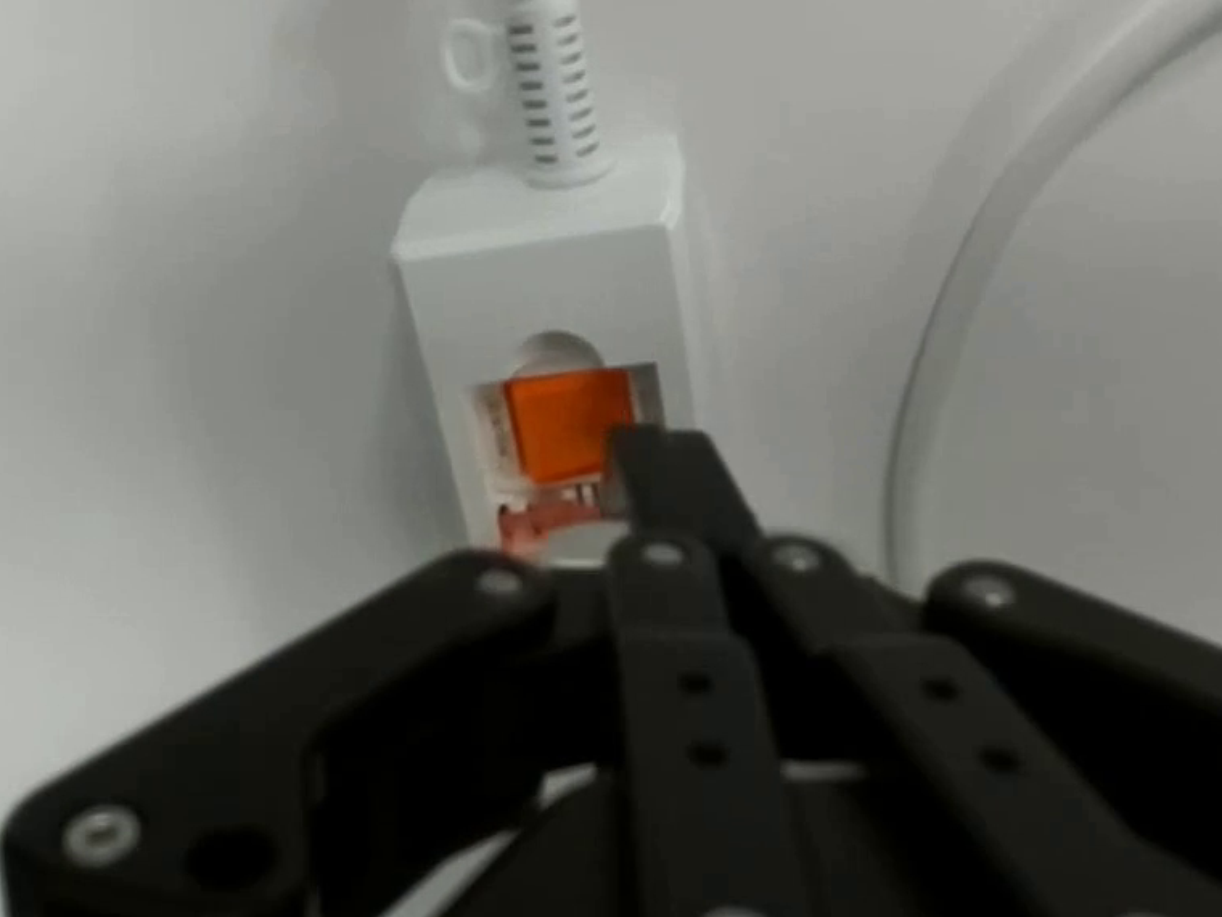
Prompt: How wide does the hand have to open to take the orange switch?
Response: 20 millimetres

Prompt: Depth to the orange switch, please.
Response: 200 millimetres

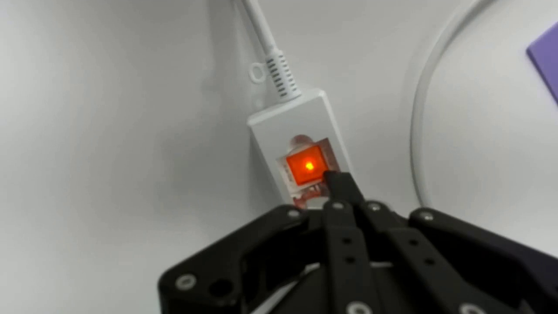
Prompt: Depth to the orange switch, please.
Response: 194 millimetres

